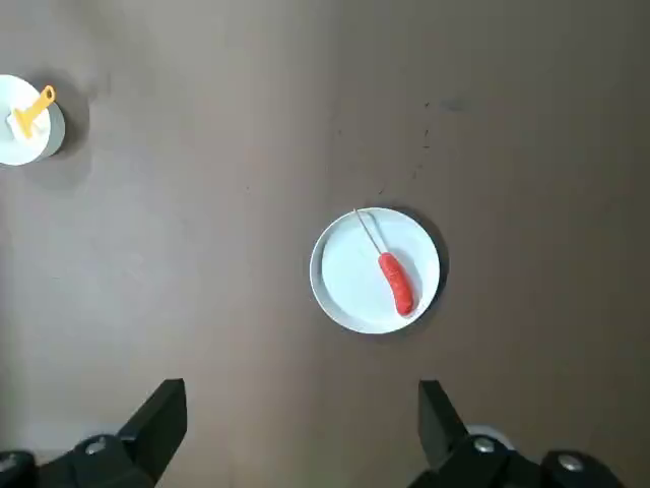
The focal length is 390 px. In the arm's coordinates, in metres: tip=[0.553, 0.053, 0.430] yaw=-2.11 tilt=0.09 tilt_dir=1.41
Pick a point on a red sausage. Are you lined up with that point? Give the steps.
Red sausage: pixel (393, 271)
Spot straight below the gripper: (345, 240)
Offset right in the picture ≈ 0.067 m
Offset up in the picture ≈ -0.040 m
Picture right, in the arm's axes = (cos(yaw), sin(yaw)) = (cos(-2.11), sin(-2.11)) = (-0.513, -0.858)
Picture up, in the arm's axes = (-sin(yaw), cos(yaw)) = (0.858, -0.513)
Move = offset right · picture right + offset up · picture up = 0.067 · (-0.513, -0.858) + (-0.040) · (0.858, -0.513) = (-0.069, -0.037) m
Goal = tip + move = (0.553, 0.053) + (-0.069, -0.037) = (0.484, 0.016) m
Length of the move = √((-0.069)² + (-0.037)²) = 0.078 m
Lined up (within 0.02 m)? 0.078 ≥ 0.02, so no
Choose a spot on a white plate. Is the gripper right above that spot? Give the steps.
White plate: pixel (350, 287)
Spot straight below the gripper: (345, 240)
Offset right in the picture ≈ 0.007 m
Offset up in the picture ≈ -0.069 m
Picture right, in the arm's axes = (cos(yaw), sin(yaw)) = (cos(-2.11), sin(-2.11)) = (-0.513, -0.858)
Picture up, in the arm's axes = (-sin(yaw), cos(yaw)) = (0.858, -0.513)
Move = offset right · picture right + offset up · picture up = 0.007 · (-0.513, -0.858) + (-0.069) · (0.858, -0.513) = (-0.063, 0.029) m
Goal = tip + move = (0.553, 0.053) + (-0.063, 0.029) = (0.490, 0.082) m
Length of the move = √((-0.063)² + 0.029²) = 0.069 m
Lined up (within 0.02 m)? 0.069 ≥ 0.02, so no
